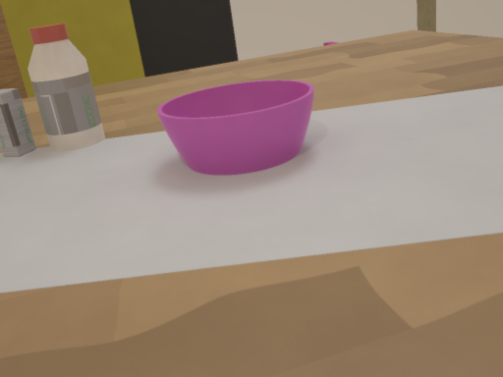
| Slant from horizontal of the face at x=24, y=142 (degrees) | 90 |
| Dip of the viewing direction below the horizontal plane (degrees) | 21 |
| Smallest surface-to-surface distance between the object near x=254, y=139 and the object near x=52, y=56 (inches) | 4.2 |
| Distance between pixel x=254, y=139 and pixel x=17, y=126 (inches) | 9.9 |
